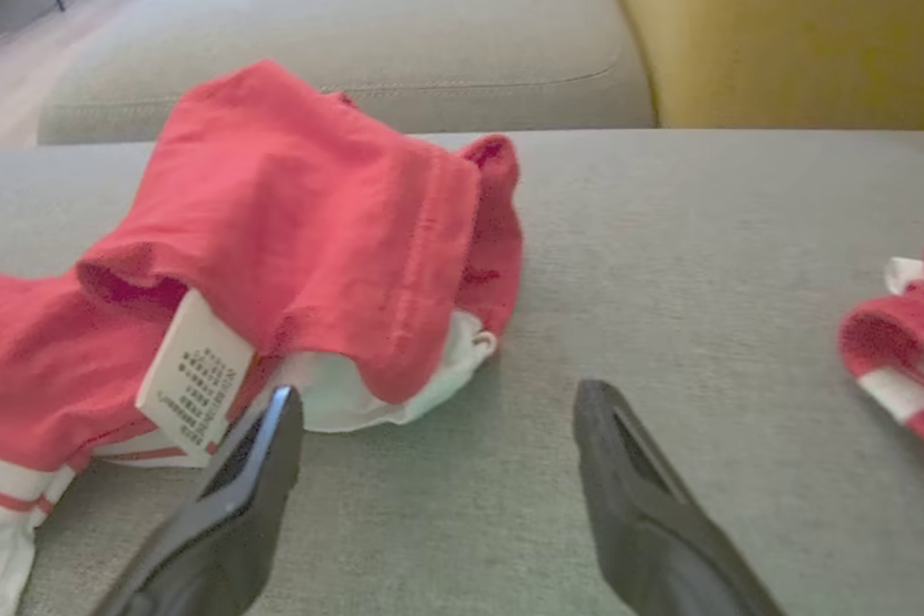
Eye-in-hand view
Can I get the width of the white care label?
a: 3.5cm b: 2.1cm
b
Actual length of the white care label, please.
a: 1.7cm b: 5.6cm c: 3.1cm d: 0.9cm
c
